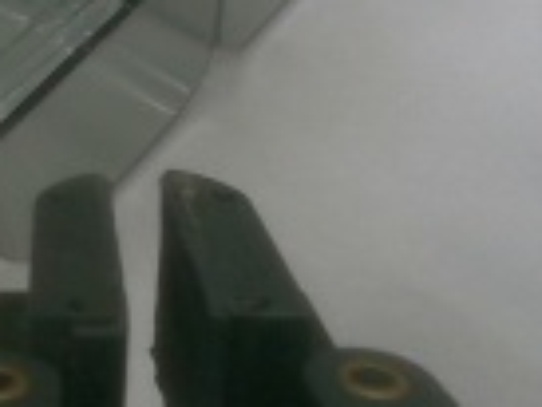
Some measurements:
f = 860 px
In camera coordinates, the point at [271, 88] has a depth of 17.9 centimeters.
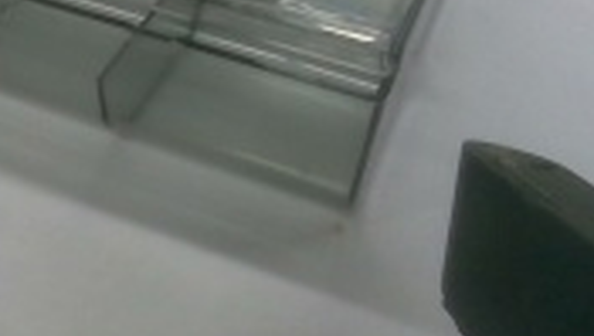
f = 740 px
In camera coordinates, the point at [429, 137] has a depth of 20.0 centimeters.
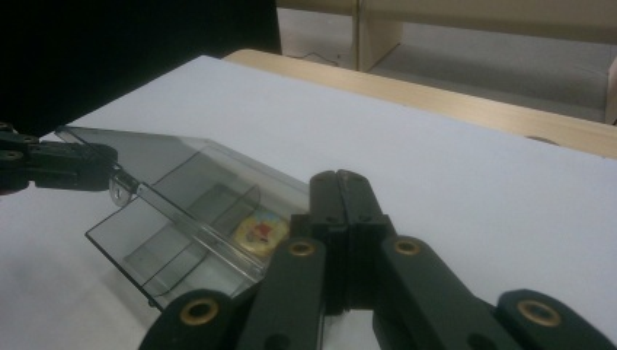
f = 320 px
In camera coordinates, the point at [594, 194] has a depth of 27.3 centimeters.
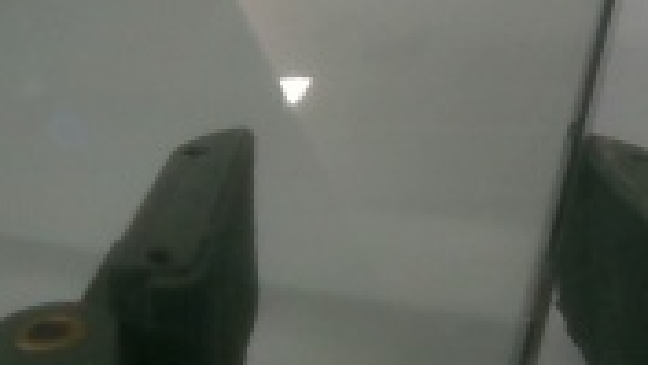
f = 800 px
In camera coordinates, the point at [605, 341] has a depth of 8.3 centimeters.
